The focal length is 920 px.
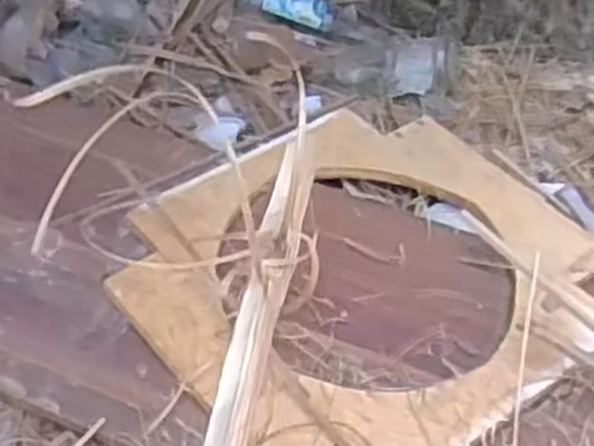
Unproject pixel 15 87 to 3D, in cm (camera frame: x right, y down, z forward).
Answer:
(-38.3, -18.2, 123.3)

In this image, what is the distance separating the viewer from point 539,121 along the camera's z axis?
1.274m

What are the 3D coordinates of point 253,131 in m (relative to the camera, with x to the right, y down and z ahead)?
(-0.062, -0.120, 1.235)

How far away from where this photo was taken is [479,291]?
104.1 centimetres

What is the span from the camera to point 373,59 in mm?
1371

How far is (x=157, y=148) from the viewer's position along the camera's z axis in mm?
1176

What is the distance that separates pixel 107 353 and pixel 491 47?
0.772 m

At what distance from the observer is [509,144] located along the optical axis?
1.248 metres

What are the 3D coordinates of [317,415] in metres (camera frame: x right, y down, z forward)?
(0.017, 0.184, 0.877)

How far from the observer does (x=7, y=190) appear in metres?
1.100

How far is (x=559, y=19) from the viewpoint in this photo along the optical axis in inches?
54.14

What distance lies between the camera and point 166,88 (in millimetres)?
1279

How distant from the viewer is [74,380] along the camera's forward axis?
920mm

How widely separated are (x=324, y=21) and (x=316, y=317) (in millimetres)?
594
